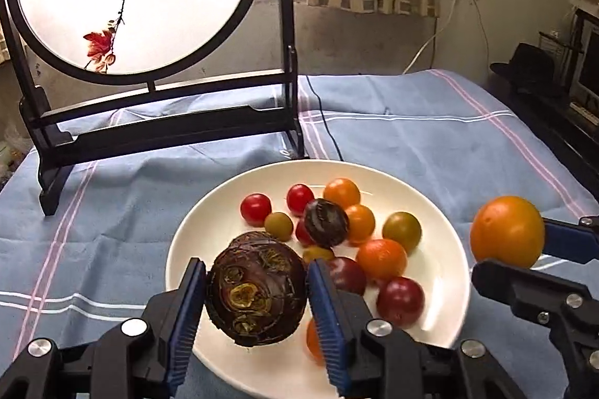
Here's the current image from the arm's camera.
- If the camera may only move in a straight line, which of the dark wrinkled fruit at pixel (255, 301) or the tomato at pixel (255, 206) is the longer trip to bump?
= the tomato
- If the camera focused exactly on the dark wrinkled fruit at pixel (255, 301), would the tomato at pixel (255, 206) be blurred because it lies behind the focus or in front of the focus?
= behind the focus
- Printing this photo line by line beginning at the top, would the dark wrinkled fruit at pixel (255, 301) start printing later than the tomato at pixel (255, 206)?
= yes
